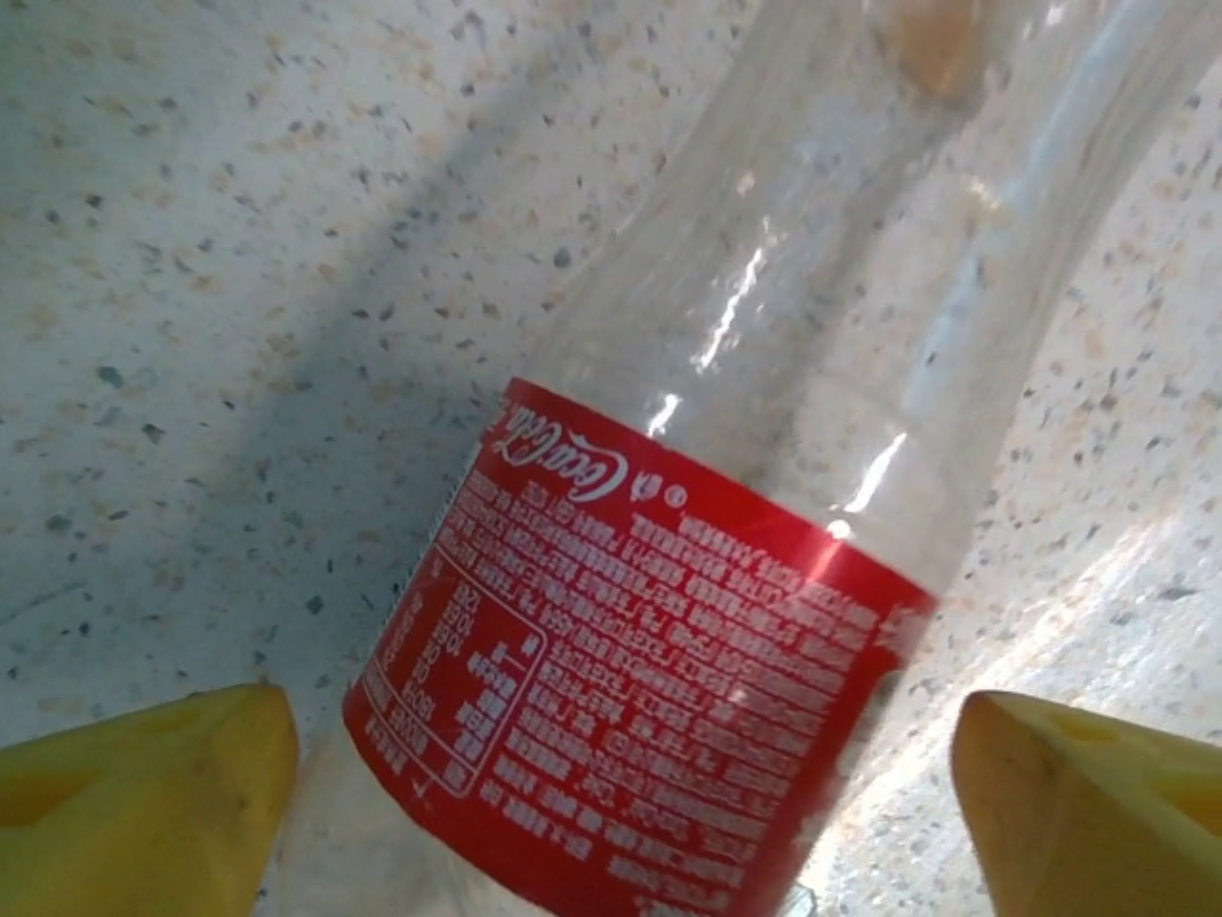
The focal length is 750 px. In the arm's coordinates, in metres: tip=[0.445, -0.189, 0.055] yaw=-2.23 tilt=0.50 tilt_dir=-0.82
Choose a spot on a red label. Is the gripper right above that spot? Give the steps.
Red label: at (625, 669)
Where the gripper would land: (620, 730)
Error right in the image ~ -0.002 m
Error up in the image ~ 0.014 m
Image right, in the arm's axes = (cos(yaw), sin(yaw)) = (cos(-2.23), sin(-2.23)) = (-0.612, -0.790)
Image up, in the arm's axes = (-sin(yaw), cos(yaw)) = (0.790, -0.612)
Move = error right * image right + error up * image up = -0.002 * (-0.612, -0.790) + 0.014 * (0.790, -0.612) = (0.012, -0.007) m
Goal = tip + move = (0.445, -0.189) + (0.012, -0.007) = (0.457, -0.196) m
Length of the move = sqrt(0.012**2 + (-0.007)**2) = 0.014 m
Lined up (within 0.02 m)? 0.014 < 0.02, so yes
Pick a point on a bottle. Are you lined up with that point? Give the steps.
Bottle: at (652, 635)
Where the gripper would land: (620, 730)
Error right in the image ~ 0.001 m
Error up in the image ~ 0.017 m
Image right, in the arm's axes = (cos(yaw), sin(yaw)) = (cos(-2.23), sin(-2.23)) = (-0.612, -0.790)
Image up, in the arm's axes = (-sin(yaw), cos(yaw)) = (0.790, -0.612)
Move = error right * image right + error up * image up = 0.001 * (-0.612, -0.790) + 0.017 * (0.790, -0.612) = (0.013, -0.011) m
Goal = tip + move = (0.445, -0.189) + (0.013, -0.011) = (0.458, -0.200) m
Length of the move = sqrt(0.013**2 + (-0.011)**2) = 0.017 m
Lined up (within 0.02 m)? 0.017 < 0.02, so yes
